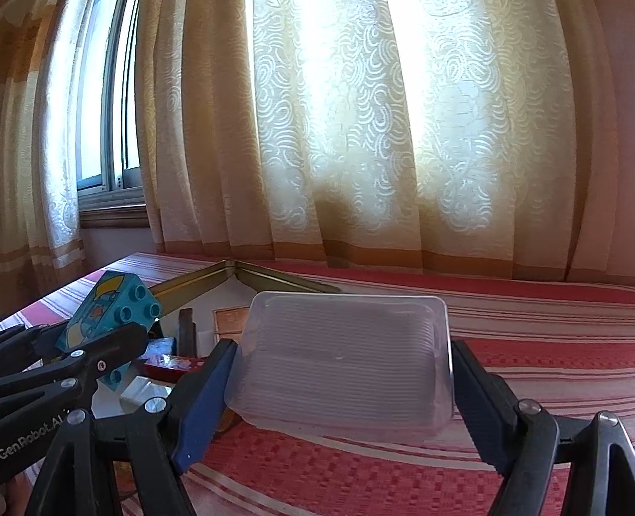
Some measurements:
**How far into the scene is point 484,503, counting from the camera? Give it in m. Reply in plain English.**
The range from the camera to point 484,503 is 0.118 meters.

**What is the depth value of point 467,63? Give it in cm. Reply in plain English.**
Point 467,63 lies at roughly 32.5 centimeters from the camera.

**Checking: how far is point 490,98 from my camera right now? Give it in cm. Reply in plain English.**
Seen from the camera, point 490,98 lies at a depth of 33.2 centimeters.

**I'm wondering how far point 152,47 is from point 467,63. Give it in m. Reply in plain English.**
Straight-line distance, point 467,63 to point 152,47: 0.641 meters.

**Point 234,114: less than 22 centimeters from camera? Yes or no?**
No

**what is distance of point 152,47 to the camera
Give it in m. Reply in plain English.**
From where the picture was taken, point 152,47 is about 0.493 meters away.

